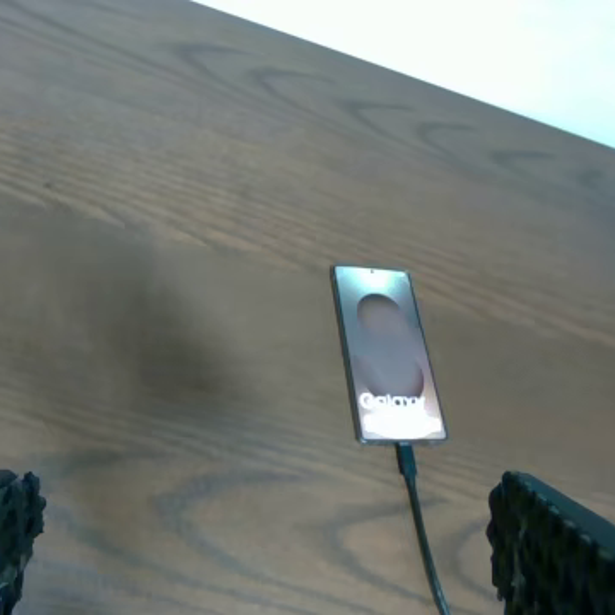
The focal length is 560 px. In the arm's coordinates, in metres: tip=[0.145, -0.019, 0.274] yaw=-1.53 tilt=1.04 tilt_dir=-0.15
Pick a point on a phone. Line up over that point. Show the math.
Phone: at (388, 369)
Going straight down, the gripper lands at: (117, 608)
Offset right in the picture ≈ 0.197 m
Offset up in the picture ≈ 0.182 m
Picture right, in the arm's axes = (cos(yaw), sin(yaw)) = (cos(-1.53), sin(-1.53)) = (0.041, -0.999)
Picture up, in the arm's axes = (-sin(yaw), cos(yaw)) = (0.999, 0.041)
Move = offset right * picture right + offset up * picture up = 0.197 * (0.041, -0.999) + 0.182 * (0.999, 0.041) = (0.190, -0.189) m
Target = tip + move = (0.145, -0.019) + (0.190, -0.189) = (0.335, -0.208) m
Length of the move = sqrt(0.190^2 + (-0.189)^2) = 0.268 m
Already lined up (within 0.02 m)? 0.268 >= 0.02, so no
